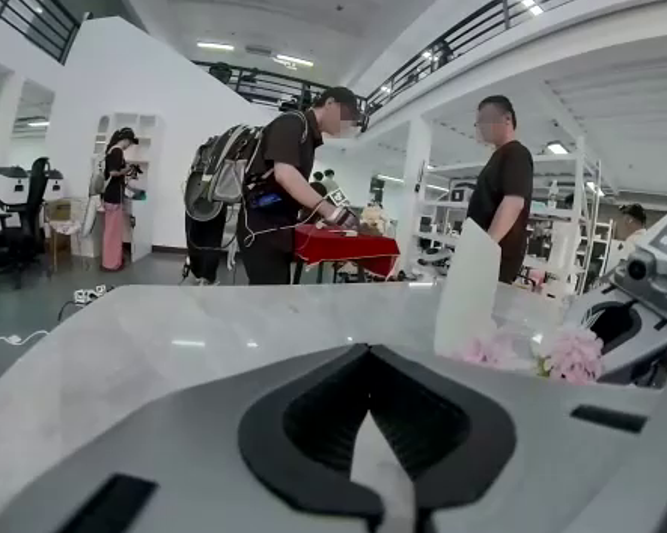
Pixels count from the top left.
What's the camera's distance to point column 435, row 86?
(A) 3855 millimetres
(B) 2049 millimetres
(B)

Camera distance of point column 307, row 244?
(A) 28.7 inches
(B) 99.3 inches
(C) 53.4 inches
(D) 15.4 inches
(C)

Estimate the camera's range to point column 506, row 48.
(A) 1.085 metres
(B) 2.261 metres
(A)

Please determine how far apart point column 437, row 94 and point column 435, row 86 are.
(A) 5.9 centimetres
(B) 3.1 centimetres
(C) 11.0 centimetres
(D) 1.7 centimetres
(C)

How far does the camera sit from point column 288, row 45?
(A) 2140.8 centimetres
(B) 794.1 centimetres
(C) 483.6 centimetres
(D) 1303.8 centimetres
(C)

